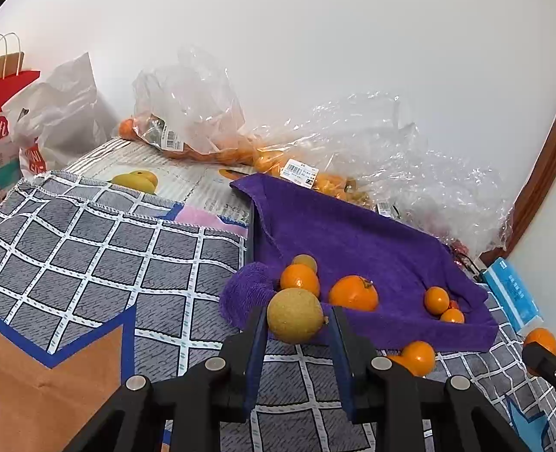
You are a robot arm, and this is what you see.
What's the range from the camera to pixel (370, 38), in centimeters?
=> approx. 38.5 centimeters
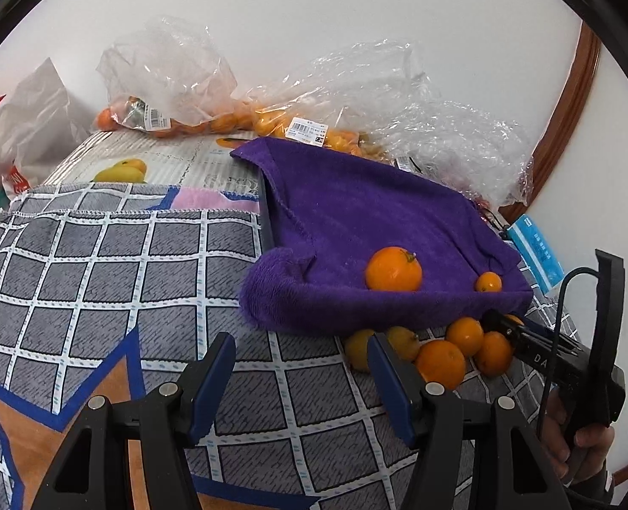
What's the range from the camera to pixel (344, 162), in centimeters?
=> approx. 30.1 centimeters
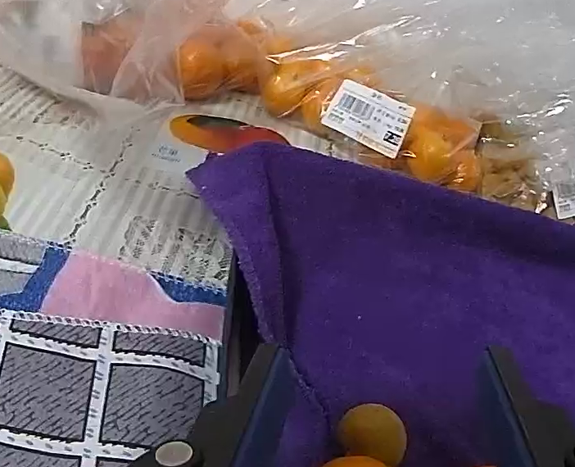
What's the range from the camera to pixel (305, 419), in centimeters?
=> approx. 17.1 centimeters
